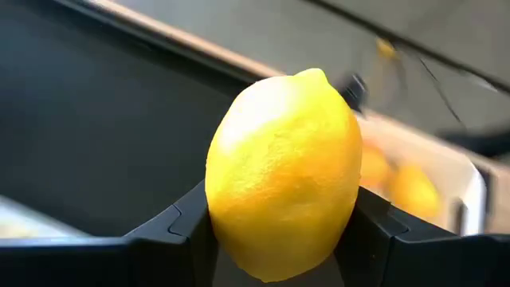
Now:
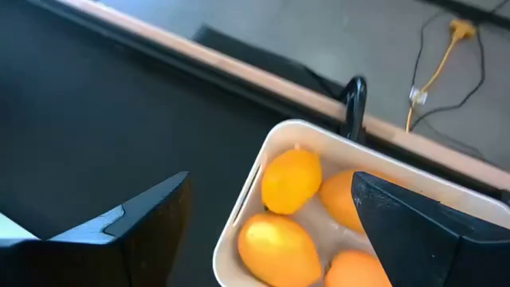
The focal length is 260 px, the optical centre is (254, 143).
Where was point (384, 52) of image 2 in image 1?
[329, 65]
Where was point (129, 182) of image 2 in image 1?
[167, 168]
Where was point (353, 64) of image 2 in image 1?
hidden
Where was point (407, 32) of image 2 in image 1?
[346, 49]
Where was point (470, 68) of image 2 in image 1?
[394, 81]
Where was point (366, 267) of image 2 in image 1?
hidden
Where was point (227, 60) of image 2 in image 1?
[248, 61]
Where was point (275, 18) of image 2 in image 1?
[233, 30]
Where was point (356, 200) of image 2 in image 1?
on the gripper
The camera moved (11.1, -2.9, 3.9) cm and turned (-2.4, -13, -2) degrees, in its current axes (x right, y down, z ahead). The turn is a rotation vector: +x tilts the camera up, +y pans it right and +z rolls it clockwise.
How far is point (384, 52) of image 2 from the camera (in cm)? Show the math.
In image 1: (329, 65)
Lens distortion: small
Without the rotation = (329, 65) rotated by (2.4, 13, 2) degrees = (404, 48)
Shift in x = 404 − 384 = 20 px
Pixels from centre = 404 − 254 = 150 px
Depth = (focal length × move right − pixels from centre × move ahead) ÷ shift = (260 × 11.1 − 150 × 3.9) ÷ 20 = (2886 − 585) ÷ 20 = 2301 ÷ 20 = 115.0 cm
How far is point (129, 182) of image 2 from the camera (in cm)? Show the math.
In image 1: (167, 168)
Lens distortion: small
Without the rotation = (167, 168) rotated by (2.4, 13, 2) degrees = (229, 154)
Shift in x = 229 − 129 = 100 px
Pixels from centre = 229 − 254 = -25 px
Depth = (focal length × move right − pixels from centre × move ahead) ÷ shift = (260 × 11.1 − (-25) × 3.9) ÷ 100 = (2886 − (-97.5)) ÷ 100 = 2983.5 ÷ 100 = 29.8 cm
